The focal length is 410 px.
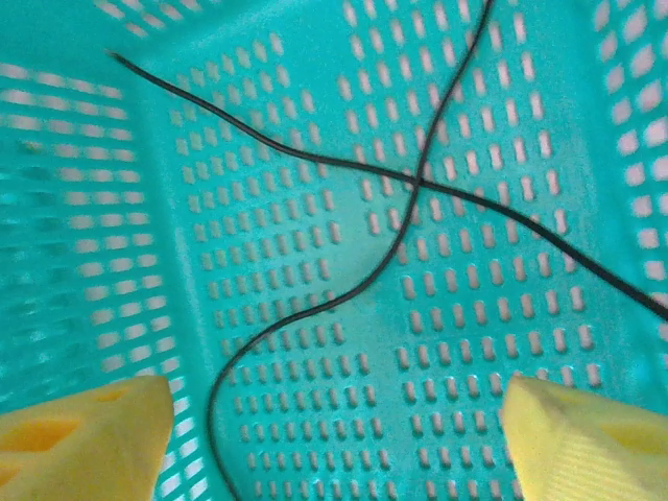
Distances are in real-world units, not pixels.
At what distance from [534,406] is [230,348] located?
0.518ft

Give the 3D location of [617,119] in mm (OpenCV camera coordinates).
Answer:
(95, -44, 135)

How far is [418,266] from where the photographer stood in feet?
0.570

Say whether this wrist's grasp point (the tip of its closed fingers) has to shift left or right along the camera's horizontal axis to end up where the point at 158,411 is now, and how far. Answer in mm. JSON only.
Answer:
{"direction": "left", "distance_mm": 39}

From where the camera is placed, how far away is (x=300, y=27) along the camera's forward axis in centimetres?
18.2

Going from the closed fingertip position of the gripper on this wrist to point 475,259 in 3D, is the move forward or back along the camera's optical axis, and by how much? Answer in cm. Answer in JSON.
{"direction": "forward", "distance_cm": 7.2}

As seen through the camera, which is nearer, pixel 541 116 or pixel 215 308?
pixel 541 116

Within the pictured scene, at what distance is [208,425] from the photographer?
208mm

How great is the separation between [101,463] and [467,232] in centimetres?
14.3

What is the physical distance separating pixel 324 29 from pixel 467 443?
0.189m

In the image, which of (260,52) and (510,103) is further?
(260,52)

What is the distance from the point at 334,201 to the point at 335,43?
69 mm

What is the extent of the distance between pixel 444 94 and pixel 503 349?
0.105 meters

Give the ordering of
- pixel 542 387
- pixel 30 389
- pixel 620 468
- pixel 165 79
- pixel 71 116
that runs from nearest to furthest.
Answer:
1. pixel 620 468
2. pixel 542 387
3. pixel 30 389
4. pixel 71 116
5. pixel 165 79

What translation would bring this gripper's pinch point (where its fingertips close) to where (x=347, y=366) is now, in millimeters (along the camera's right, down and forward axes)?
(6, 20, 95)

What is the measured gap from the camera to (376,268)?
0.177 metres

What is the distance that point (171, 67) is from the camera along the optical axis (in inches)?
8.02

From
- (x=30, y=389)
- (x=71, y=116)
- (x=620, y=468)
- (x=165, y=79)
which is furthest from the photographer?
(x=165, y=79)

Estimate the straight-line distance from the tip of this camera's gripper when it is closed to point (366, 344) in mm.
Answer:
92

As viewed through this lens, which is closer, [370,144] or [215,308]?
[370,144]

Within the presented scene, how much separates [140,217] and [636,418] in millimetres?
202

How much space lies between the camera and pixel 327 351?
0.627 ft

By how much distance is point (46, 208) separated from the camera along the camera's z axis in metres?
0.167

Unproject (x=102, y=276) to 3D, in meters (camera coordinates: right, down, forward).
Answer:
(-0.102, 0.011, 0.181)

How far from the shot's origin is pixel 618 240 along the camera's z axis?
0.145m

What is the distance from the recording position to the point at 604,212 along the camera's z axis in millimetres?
146

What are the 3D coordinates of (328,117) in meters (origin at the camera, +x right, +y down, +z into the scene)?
(-0.002, -0.059, 0.181)
